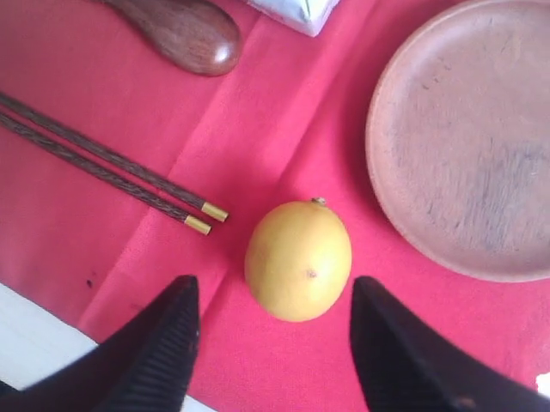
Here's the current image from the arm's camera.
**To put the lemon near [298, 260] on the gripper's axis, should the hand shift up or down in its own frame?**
down

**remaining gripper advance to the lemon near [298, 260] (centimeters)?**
6.9 cm

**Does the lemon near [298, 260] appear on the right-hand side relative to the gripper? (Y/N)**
Y

